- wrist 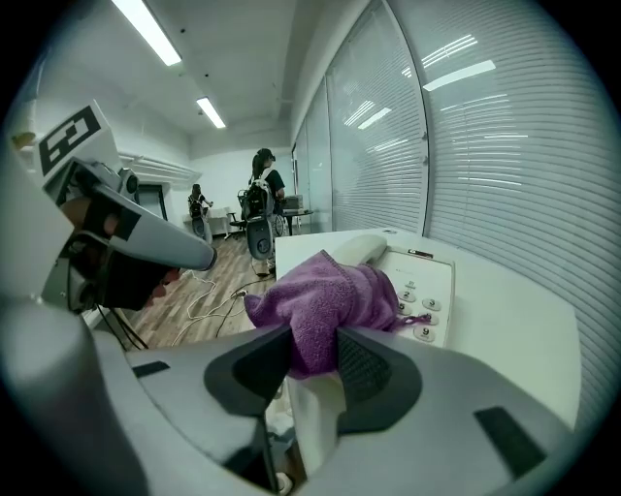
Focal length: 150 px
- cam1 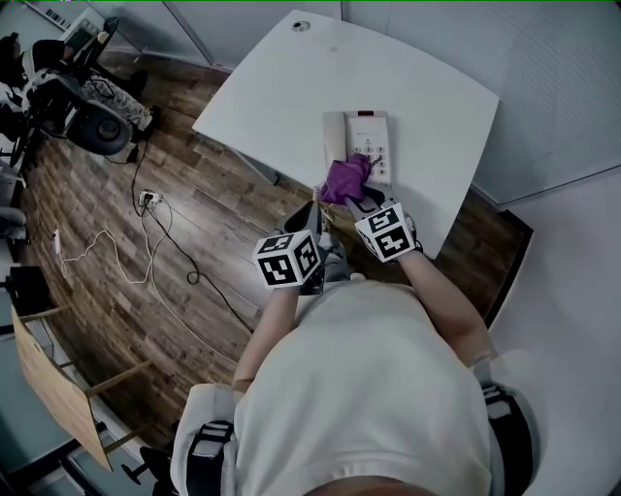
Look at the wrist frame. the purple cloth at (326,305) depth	3.9 inches
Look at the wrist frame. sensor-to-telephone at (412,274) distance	6.6 inches
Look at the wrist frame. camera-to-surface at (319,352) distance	3.5 inches
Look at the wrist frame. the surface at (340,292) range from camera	4.1 inches
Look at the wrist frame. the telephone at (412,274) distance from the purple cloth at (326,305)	5.4 inches
